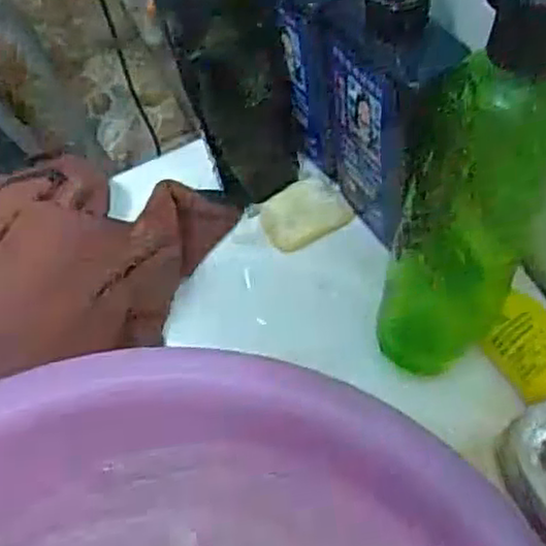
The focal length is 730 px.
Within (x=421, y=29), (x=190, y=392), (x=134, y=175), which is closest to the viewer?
(x=421, y=29)

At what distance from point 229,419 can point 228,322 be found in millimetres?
71

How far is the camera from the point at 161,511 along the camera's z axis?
1.112 ft

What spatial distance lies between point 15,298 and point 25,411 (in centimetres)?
7.7

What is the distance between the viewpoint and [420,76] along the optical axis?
0.32 m

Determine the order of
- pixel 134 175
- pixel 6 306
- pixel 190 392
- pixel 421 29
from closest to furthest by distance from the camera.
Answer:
pixel 421 29 → pixel 190 392 → pixel 6 306 → pixel 134 175

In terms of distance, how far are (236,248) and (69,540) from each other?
0.541 feet

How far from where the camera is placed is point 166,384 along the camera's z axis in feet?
1.10

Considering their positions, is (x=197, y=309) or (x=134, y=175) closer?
(x=197, y=309)

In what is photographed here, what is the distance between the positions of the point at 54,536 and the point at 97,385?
0.07 meters

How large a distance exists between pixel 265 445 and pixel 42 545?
104mm

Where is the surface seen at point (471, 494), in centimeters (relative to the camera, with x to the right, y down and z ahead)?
(8.9, 9.9, 33.0)

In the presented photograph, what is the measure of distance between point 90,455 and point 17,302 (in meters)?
0.09

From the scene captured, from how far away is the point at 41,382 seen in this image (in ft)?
1.05

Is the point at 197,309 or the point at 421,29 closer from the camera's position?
the point at 421,29

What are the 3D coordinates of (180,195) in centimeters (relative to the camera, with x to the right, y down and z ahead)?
(-5.2, -4.4, 40.7)

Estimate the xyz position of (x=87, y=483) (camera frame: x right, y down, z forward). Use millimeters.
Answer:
(-82, 92, 333)

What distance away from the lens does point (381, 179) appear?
0.36 m

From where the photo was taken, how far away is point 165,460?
0.34m

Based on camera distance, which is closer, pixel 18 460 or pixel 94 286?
pixel 18 460

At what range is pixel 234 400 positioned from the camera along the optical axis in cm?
33.8

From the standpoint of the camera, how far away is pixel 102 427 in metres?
0.33

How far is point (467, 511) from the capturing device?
33.1cm
